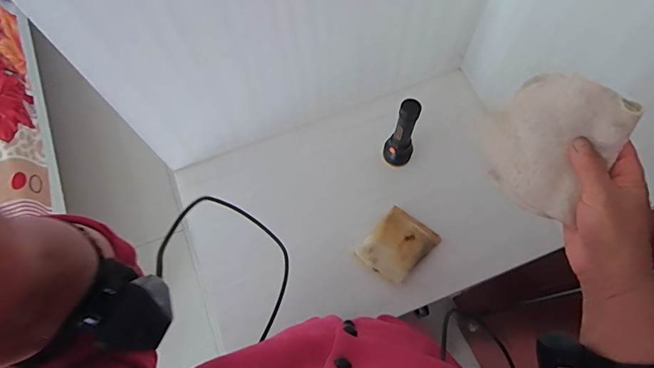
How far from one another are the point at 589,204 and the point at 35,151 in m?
1.397

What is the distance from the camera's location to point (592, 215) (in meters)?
0.347

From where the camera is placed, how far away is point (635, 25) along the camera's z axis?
0.446 metres

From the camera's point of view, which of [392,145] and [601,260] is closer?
[601,260]

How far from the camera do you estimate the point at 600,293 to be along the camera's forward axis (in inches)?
13.71

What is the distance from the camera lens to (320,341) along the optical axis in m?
0.365

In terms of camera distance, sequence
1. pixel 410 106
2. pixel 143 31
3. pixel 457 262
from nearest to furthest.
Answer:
pixel 143 31 → pixel 410 106 → pixel 457 262

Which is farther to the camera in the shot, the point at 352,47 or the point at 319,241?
the point at 319,241

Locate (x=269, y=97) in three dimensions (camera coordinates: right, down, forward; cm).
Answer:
(-8.9, -13.5, 66.8)

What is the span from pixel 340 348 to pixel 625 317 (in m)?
0.224

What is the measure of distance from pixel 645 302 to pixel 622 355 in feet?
0.147

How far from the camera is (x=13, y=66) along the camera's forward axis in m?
1.322

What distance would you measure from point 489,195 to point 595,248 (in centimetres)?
35.5

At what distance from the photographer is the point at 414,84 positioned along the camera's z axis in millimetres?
788

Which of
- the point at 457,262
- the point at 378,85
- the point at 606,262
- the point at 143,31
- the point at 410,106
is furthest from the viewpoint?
the point at 378,85

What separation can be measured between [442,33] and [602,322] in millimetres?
496

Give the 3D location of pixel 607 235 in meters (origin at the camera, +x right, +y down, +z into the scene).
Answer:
(0.222, 0.041, 0.339)

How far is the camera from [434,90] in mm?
786

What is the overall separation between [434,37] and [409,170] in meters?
0.221

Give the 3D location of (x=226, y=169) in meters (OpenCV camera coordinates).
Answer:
(-0.175, -0.026, 0.748)

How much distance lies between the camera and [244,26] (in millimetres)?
527

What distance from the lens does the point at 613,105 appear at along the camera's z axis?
0.336m

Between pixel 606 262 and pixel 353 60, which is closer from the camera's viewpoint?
pixel 606 262
